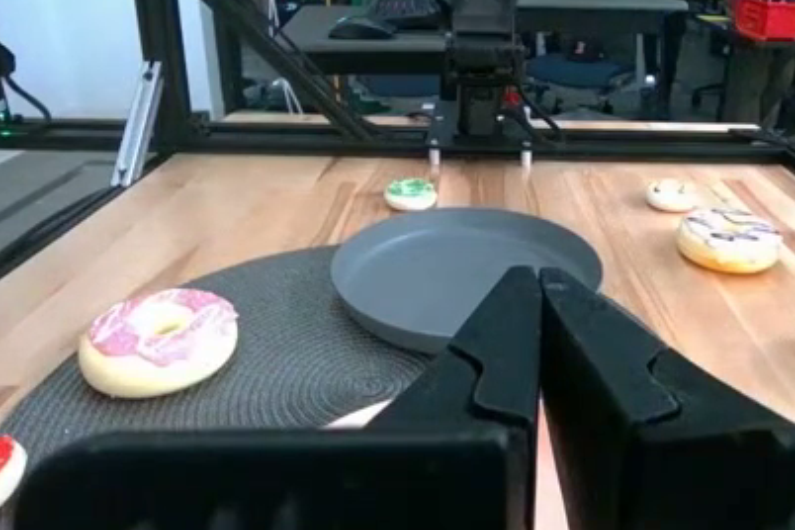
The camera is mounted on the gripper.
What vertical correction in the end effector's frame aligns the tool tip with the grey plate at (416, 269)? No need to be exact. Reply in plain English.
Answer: Move 18 cm down.
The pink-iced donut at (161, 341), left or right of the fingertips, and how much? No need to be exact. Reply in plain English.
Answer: Best guess: 19 cm left.
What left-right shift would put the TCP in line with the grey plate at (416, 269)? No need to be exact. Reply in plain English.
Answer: Estimate: 6 cm left.
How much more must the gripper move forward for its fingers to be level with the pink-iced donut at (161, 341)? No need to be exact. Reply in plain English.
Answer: Close to 21 cm.
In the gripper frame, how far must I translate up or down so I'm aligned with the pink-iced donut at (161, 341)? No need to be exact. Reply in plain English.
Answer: Shift 15 cm down to line up.
